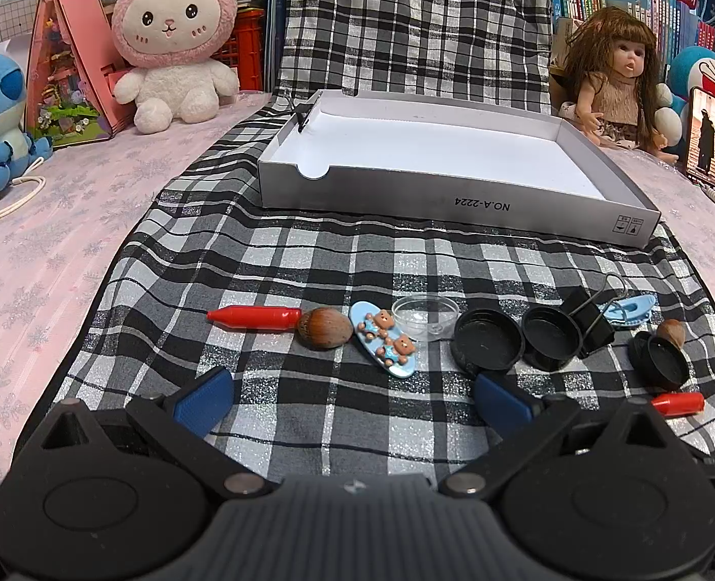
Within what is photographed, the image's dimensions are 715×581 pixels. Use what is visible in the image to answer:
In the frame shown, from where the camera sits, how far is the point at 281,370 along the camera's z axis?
156 millimetres

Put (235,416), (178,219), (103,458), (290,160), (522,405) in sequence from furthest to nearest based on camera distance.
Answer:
(290,160) → (178,219) → (235,416) → (522,405) → (103,458)

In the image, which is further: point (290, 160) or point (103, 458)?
point (290, 160)

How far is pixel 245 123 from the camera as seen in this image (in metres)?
0.381

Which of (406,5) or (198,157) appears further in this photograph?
(406,5)

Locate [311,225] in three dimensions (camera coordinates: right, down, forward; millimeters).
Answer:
(-28, -40, 233)

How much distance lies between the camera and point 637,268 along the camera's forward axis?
0.219m

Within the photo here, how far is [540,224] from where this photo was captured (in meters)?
0.233

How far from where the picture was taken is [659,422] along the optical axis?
67 mm

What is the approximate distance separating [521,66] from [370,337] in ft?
1.589

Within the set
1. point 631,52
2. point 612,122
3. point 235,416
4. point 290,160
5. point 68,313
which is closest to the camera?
point 235,416

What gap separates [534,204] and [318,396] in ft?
0.594

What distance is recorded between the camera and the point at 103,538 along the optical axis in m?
0.039

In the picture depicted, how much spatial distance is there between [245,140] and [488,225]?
0.247 meters

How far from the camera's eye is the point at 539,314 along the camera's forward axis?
0.175m

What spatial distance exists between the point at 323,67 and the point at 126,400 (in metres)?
0.456

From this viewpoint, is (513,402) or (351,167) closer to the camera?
(513,402)

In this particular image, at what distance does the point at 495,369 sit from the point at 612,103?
1.684 feet

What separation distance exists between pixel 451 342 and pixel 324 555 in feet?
0.417

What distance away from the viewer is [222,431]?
13.3cm

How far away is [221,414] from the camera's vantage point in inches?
4.93

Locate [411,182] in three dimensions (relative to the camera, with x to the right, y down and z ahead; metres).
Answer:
(0.033, -0.066, 0.223)

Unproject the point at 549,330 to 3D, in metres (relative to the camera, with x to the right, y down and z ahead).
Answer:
(0.095, 0.020, 0.170)
